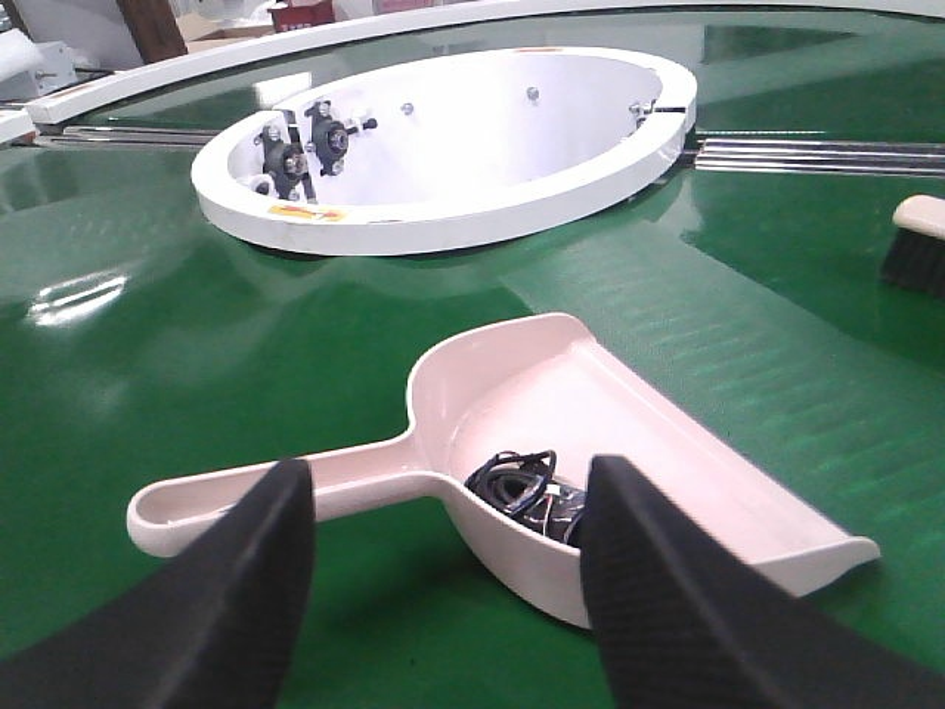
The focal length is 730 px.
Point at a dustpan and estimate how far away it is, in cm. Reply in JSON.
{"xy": [526, 384], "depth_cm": 46.7}
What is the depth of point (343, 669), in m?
0.321
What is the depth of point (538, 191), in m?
0.647
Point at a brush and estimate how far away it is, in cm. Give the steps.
Position in the image: (913, 265)
Endpoints: (912, 197), (912, 288)
Size in the image = 288 - 197 = 91 px
True size ≈ 6.3 cm
Distance = focal length · true size / size in the image = 730 · 6.3 / 91 = 50.5 cm
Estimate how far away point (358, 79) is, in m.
1.119
